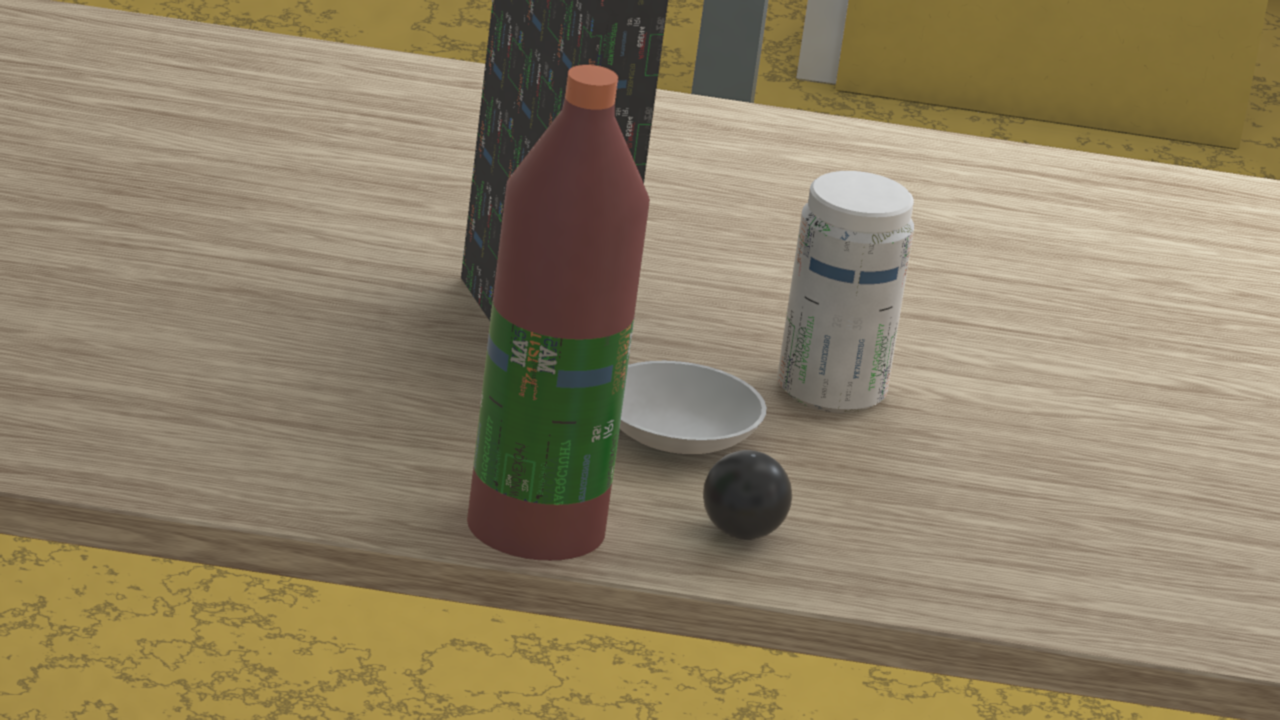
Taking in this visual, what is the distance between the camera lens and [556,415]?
2.845 metres

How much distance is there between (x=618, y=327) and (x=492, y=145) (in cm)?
35.6

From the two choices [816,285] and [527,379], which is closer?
[527,379]

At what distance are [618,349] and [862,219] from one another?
27.7 cm

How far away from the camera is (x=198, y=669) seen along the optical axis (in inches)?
165.87

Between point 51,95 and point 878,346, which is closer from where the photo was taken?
point 878,346

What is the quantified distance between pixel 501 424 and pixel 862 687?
59.79 inches

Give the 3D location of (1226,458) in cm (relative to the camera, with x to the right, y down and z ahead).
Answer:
(39.5, 6.6, 313.1)

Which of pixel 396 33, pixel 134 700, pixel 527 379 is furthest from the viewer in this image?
pixel 396 33

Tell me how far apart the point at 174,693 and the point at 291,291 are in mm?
1059

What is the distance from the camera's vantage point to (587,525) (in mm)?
2894

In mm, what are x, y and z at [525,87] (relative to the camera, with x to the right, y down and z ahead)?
(-76, -181, 3086)

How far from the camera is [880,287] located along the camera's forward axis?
10.100 ft

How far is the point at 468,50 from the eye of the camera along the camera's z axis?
5.568 m

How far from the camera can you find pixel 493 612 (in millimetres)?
4370

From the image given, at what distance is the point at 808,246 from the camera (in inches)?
121.23

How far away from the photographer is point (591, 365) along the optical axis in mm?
2835

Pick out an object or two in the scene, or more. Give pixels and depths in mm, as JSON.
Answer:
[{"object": "jar", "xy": [846, 292], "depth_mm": 3075}, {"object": "ball", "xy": [747, 494], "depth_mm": 2912}]
